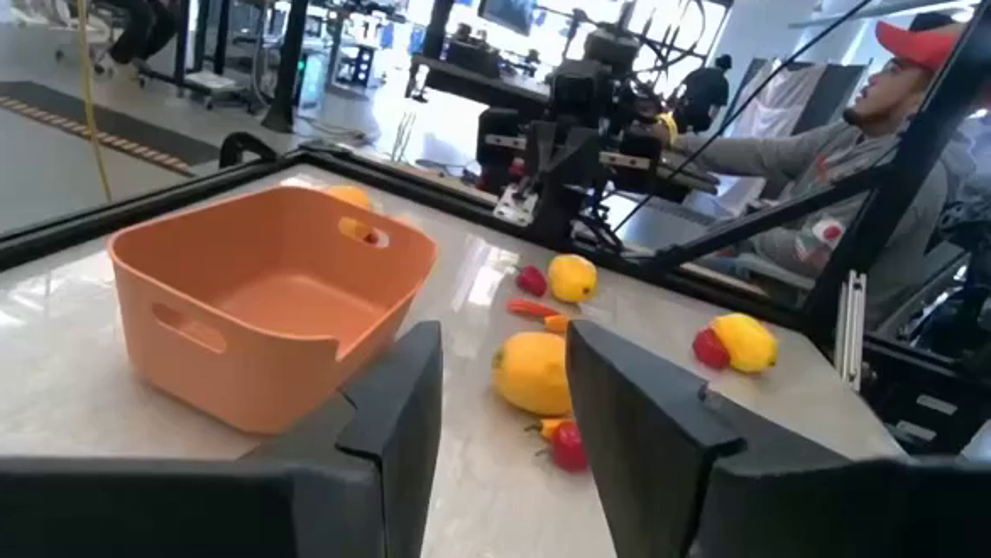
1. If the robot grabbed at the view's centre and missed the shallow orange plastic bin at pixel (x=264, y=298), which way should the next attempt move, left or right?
left
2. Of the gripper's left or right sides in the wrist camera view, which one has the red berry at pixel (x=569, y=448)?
right
